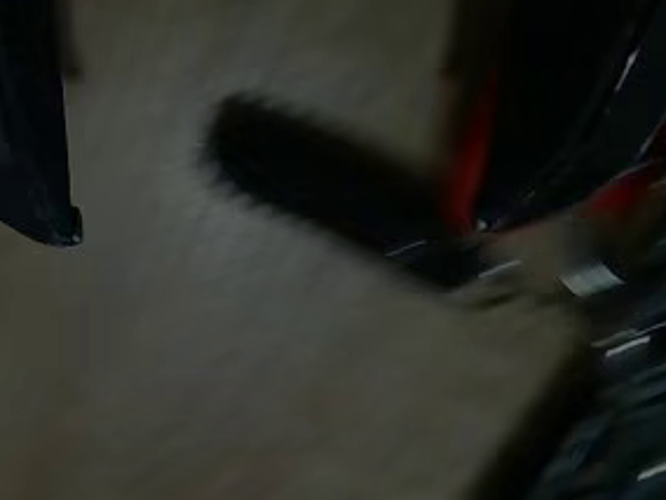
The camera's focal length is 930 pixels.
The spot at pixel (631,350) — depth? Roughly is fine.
0.16 m
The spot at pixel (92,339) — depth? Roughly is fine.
0.15 m
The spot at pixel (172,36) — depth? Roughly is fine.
0.13 m
